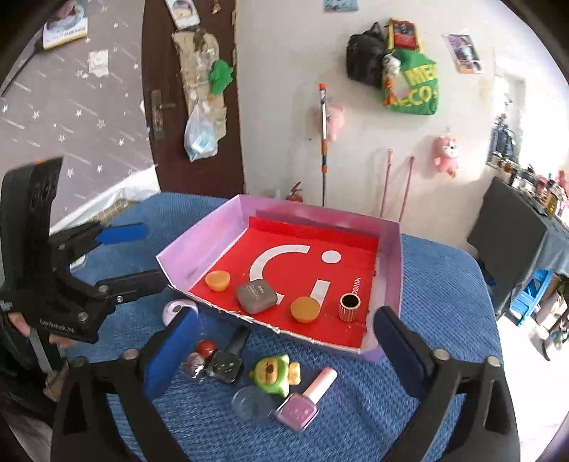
Query: hey which is further back, the surface at (234,364) or the surface at (226,142)
Result: surface at (226,142)
Query: What is the distance between the camera and the surface at (297,148)? (in inches)
Result: 54.5
Query: What's the range from the camera to the surface at (251,213)? (in inches)
Result: 17.3
Query: How much further away from here is the surface at (184,127) than the surface at (150,92)? (in inches)
Result: 11.1
Query: Looking at this photo, what's the depth of the surface at (393,263)? (in inches)
Result: 11.4
Query: The surface at (251,213) from the surface at (234,364), distance? (in inches)
Result: 11.9
